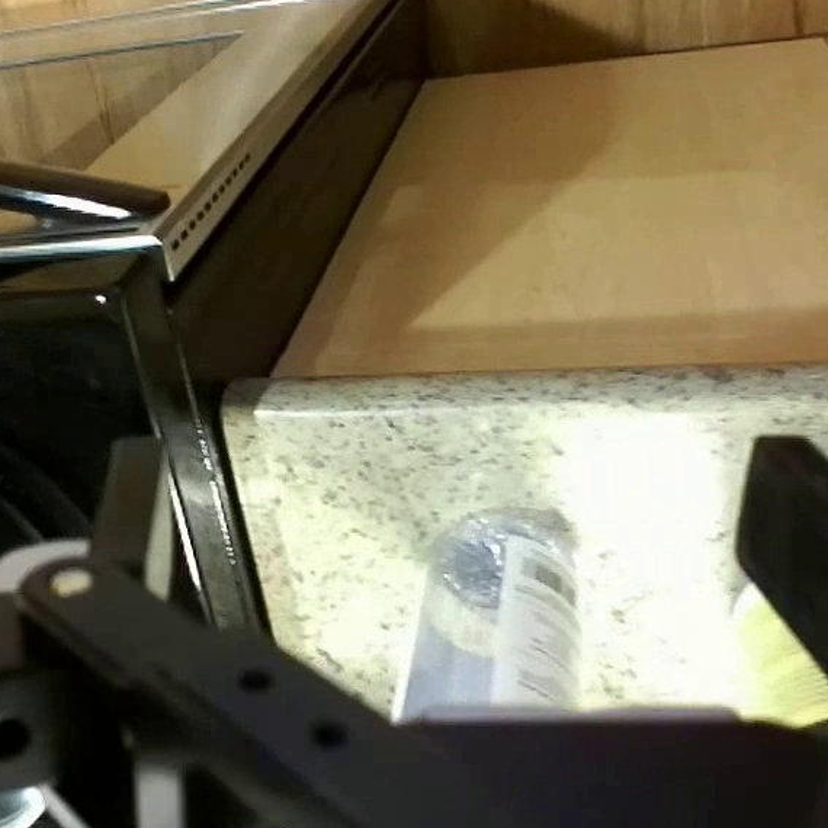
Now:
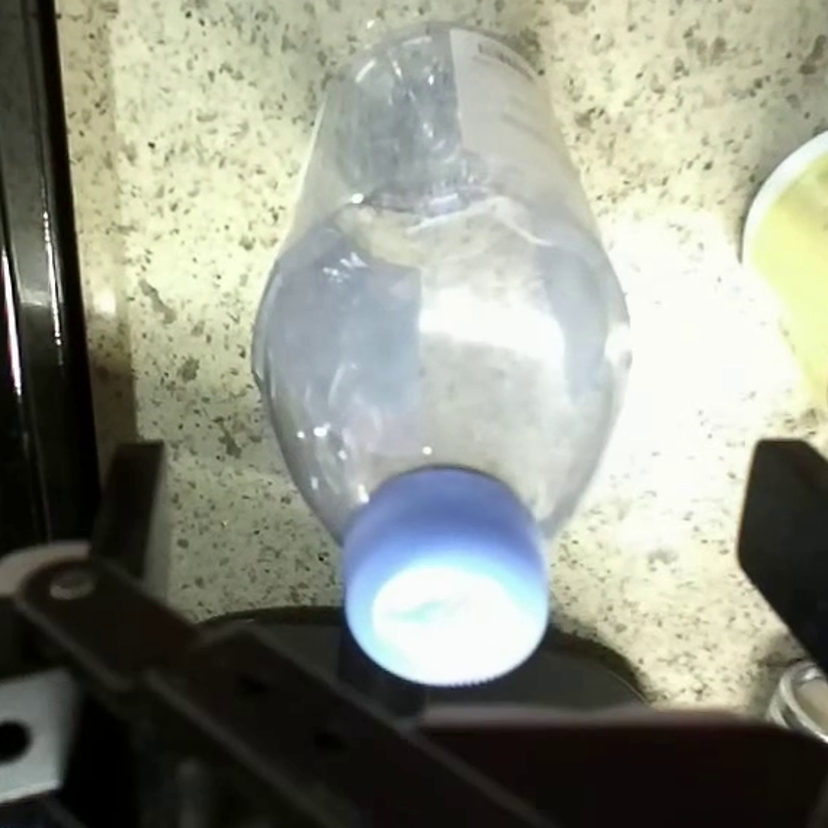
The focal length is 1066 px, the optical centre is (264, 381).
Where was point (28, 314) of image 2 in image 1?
hidden
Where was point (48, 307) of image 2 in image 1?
hidden
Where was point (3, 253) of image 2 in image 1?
hidden
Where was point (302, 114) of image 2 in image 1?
[410, 554]
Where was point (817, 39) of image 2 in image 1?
hidden
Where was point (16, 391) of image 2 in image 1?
hidden
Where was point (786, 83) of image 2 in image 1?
hidden
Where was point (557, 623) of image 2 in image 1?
out of view
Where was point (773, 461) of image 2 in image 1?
on the gripper
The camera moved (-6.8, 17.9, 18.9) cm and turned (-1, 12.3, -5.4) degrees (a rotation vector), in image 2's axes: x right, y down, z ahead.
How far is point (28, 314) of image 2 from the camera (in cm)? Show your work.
In image 1: hidden, so can't triangulate
Depth by eye ≈ 38.1 cm
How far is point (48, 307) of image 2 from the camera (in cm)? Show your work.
In image 1: hidden, so can't triangulate
Depth by eye ≈ 39.0 cm
